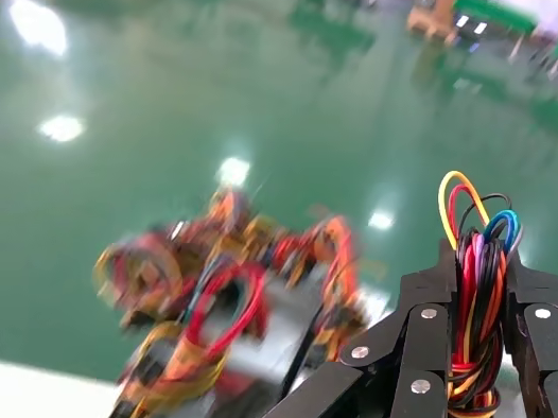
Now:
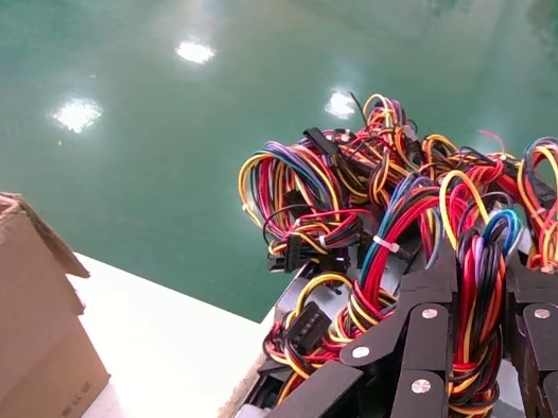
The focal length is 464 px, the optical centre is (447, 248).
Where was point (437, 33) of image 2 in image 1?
[328, 103]
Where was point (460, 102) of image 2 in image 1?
[353, 165]
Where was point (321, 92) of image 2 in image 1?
[208, 164]
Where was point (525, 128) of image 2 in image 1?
[416, 186]
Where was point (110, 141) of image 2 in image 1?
out of view
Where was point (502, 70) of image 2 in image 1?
[391, 134]
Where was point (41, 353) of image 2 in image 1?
out of view
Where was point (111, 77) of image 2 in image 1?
out of view
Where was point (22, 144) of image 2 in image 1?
out of view
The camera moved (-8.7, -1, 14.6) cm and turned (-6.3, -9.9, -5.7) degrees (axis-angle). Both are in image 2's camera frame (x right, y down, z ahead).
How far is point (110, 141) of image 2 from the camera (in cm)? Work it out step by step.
In image 1: out of view, so can't triangulate
Depth by eye ≈ 160.2 cm
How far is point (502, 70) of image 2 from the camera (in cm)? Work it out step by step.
In image 1: (391, 134)
Lens distortion: small
Corrected for the turn = (391, 134) rotated by (6.3, 9.9, 5.7) degrees = (485, 78)
Disparity in x = 485 − 502 = -17 px
Pixels from centre = 485 − 447 = 38 px
Depth = (focal length × move right − pixels from centre × move ahead) ÷ disparity = (464 × (-8.7) − 38 × 14.6) ÷ (-17) = (-4036.8 − 554.8) ÷ (-17) = -4591.6 ÷ (-17) = 270.1 cm
